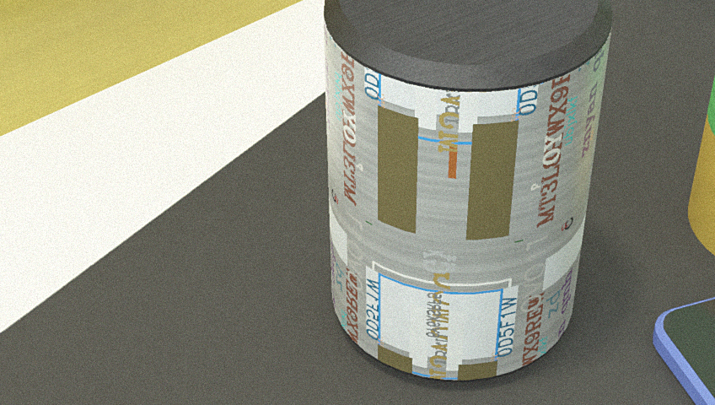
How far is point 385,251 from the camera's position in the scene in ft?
1.110

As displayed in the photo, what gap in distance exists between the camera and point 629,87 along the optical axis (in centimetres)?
48.1

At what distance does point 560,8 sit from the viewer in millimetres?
316

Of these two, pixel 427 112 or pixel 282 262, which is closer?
pixel 427 112

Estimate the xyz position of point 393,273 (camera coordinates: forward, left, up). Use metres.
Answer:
(0.342, -0.010, -0.019)

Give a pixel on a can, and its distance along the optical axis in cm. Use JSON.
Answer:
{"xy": [459, 175], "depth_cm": 31.3}

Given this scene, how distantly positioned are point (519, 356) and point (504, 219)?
0.055 metres

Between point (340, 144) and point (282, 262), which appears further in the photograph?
point (282, 262)

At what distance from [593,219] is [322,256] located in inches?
3.61

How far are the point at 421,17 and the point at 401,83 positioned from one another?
0.022 metres

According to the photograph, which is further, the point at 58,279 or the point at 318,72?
the point at 318,72

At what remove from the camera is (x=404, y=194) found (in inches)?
12.68

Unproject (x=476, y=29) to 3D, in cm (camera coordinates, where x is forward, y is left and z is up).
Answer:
(30.9, -2.9, 4.2)

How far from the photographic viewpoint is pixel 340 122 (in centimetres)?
32.8

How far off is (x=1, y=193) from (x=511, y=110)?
0.685 ft

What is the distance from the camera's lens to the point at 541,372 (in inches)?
14.56

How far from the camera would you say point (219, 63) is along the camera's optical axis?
49.5 centimetres

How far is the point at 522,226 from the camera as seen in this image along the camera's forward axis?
12.90 inches
